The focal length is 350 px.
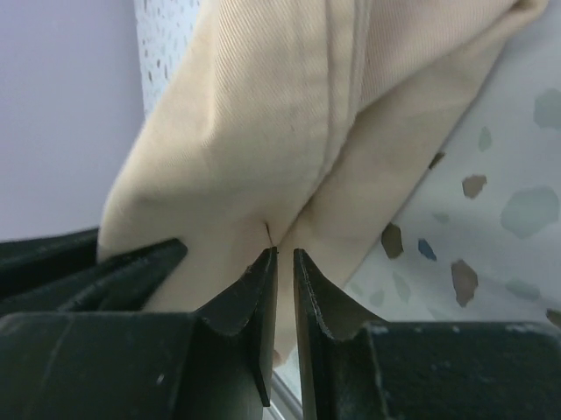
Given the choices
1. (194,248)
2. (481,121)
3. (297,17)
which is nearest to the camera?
(297,17)

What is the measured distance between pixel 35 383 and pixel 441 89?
0.132 m

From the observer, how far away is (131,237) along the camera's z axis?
125 millimetres

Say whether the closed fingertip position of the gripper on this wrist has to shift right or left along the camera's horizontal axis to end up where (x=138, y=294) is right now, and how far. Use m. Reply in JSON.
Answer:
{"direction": "left", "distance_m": 0.058}

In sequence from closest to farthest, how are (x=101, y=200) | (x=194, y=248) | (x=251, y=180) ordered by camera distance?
(x=251, y=180) → (x=194, y=248) → (x=101, y=200)

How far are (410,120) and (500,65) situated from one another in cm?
3.6

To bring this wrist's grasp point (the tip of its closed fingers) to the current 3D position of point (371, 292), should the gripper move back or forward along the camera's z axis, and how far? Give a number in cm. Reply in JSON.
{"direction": "forward", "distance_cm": 4.7}

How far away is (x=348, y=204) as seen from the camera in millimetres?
166

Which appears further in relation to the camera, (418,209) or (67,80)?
(67,80)

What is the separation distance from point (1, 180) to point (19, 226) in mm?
85

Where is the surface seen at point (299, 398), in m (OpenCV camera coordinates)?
(0.010, 0.155, 0.289)

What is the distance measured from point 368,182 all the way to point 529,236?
0.212 ft

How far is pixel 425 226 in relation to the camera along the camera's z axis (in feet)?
0.523

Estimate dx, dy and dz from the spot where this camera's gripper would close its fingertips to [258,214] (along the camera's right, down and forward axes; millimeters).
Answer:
(-12, -18, 5)

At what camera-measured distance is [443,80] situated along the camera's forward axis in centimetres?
11.8

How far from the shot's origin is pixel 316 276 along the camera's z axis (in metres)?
0.107

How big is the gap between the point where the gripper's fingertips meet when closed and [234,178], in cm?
5.6

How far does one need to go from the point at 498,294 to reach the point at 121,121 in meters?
0.686

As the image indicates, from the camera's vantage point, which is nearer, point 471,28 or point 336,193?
point 471,28

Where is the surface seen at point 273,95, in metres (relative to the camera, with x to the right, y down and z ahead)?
(-0.004, -0.031, 0.090)

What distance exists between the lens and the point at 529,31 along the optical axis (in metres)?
0.114

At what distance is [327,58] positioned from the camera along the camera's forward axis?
90 millimetres

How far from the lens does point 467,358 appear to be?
1.23 inches

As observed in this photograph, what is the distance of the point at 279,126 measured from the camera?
0.095m

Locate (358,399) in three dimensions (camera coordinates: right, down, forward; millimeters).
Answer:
(9, 23, 42)

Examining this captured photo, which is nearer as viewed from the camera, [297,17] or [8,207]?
[297,17]

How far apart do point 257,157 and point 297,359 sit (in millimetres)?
225
